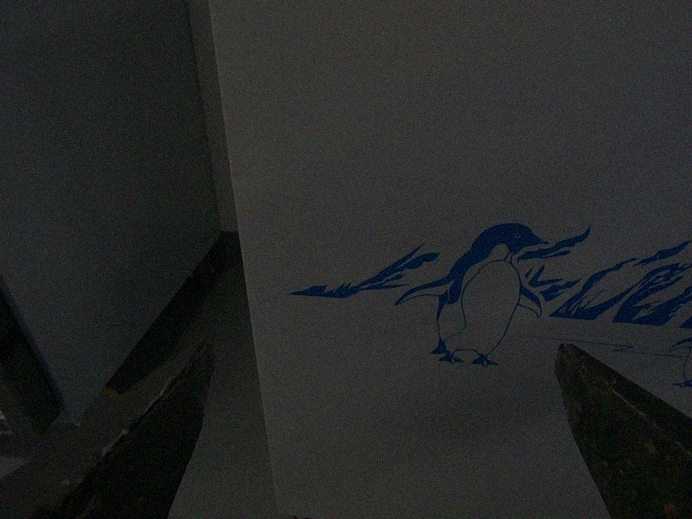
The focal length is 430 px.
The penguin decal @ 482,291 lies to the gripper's right.
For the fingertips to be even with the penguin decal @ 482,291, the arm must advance 8 inches.
